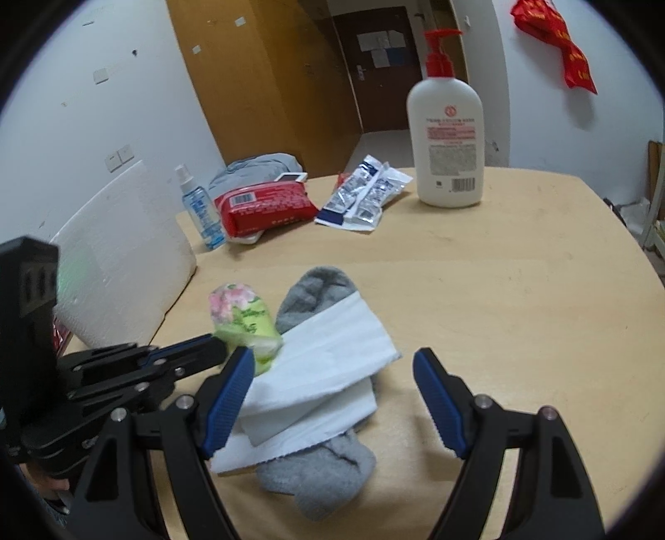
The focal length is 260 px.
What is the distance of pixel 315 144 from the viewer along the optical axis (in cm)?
169.7

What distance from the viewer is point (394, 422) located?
12.8 cm

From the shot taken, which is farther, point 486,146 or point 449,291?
point 486,146

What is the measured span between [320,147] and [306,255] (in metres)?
1.818

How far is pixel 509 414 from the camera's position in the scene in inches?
2.50

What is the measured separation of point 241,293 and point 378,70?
3.947 metres

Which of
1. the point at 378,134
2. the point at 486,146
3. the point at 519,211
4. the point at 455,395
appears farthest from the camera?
the point at 378,134

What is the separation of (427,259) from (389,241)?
0.045 metres

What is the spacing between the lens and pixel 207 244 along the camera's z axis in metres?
0.328

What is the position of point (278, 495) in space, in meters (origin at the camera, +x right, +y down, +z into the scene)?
(-0.032, 0.124, 0.107)

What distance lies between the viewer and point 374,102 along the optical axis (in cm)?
301.2

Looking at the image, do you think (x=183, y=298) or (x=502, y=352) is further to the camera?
(x=183, y=298)

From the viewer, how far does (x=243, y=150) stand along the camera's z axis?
149.1cm

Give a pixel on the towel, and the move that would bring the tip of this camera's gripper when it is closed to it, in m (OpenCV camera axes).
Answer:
(324, 374), offset (-0.006, 0.013, 0.001)

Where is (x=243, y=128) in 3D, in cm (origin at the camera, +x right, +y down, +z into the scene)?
(-58.3, -100.8, 136.9)

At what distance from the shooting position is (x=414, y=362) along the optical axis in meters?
0.112

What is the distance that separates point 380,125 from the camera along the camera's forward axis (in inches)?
128.83

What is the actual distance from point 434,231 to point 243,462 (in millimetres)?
253
